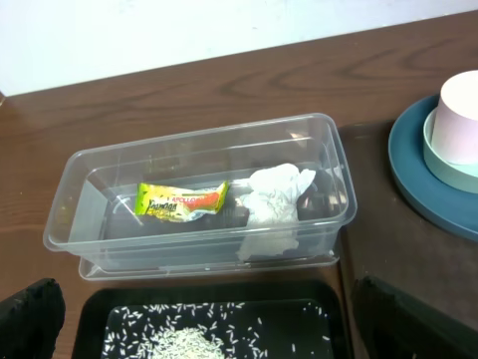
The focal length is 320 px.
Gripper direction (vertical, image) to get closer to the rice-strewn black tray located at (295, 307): down.
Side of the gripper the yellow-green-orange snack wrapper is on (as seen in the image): left
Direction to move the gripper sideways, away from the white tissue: left.
